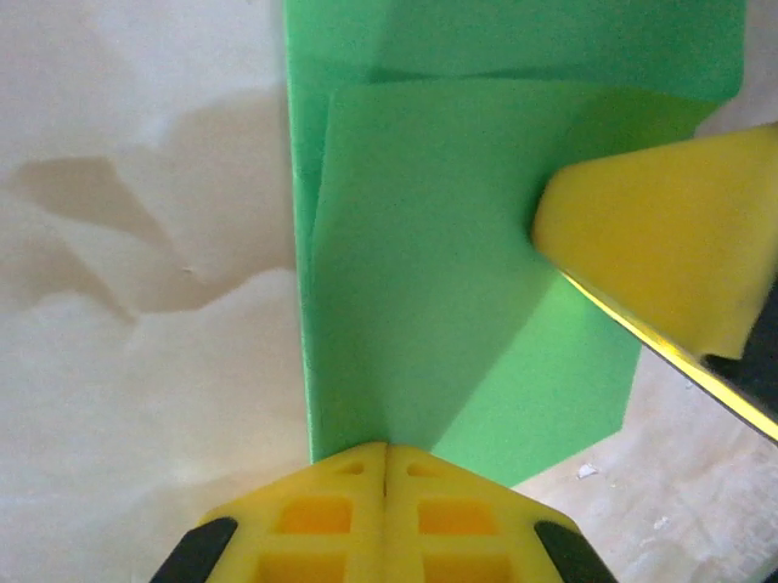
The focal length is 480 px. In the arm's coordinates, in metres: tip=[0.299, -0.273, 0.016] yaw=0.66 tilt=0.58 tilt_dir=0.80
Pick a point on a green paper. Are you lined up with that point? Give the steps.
Green paper: pixel (455, 346)
Spot straight below the gripper: (381, 466)
Gap right in the picture ≈ 0.016 m
Gap up in the picture ≈ 0.023 m
Picture right, in the arm's axes = (cos(yaw), sin(yaw)) = (cos(0.66), sin(0.66)) = (0.790, 0.613)
Picture up, in the arm's axes = (-sin(yaw), cos(yaw)) = (-0.613, 0.790)
Move = gap right × picture right + gap up × picture up = 0.016 × (0.790, 0.613) + 0.023 × (-0.613, 0.790) = (-0.001, 0.028) m
Target = tip + move = (0.299, -0.273) + (-0.001, 0.028) = (0.298, -0.245) m
Distance to move = √((-0.001)² + 0.028²) = 0.028 m
Lined up (within 0.02 m)? 0.028 ≥ 0.02, so no
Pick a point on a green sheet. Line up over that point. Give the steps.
Green sheet: pixel (671, 47)
Spot straight below the gripper: (381, 466)
Gap right in the picture ≈ 0.064 m
Gap up in the picture ≈ 0.077 m
Picture right, in the arm's axes = (cos(yaw), sin(yaw)) = (cos(0.66), sin(0.66)) = (0.790, 0.613)
Picture up, in the arm's axes = (-sin(yaw), cos(yaw)) = (-0.613, 0.790)
Move = gap right × picture right + gap up × picture up = 0.064 × (0.790, 0.613) + 0.077 × (-0.613, 0.790) = (0.003, 0.100) m
Target = tip + move = (0.299, -0.273) + (0.003, 0.100) = (0.302, -0.173) m
Distance to move = √(0.003² + 0.100²) = 0.100 m
Lined up already (within 0.02 m)? 0.100 ≥ 0.02, so no
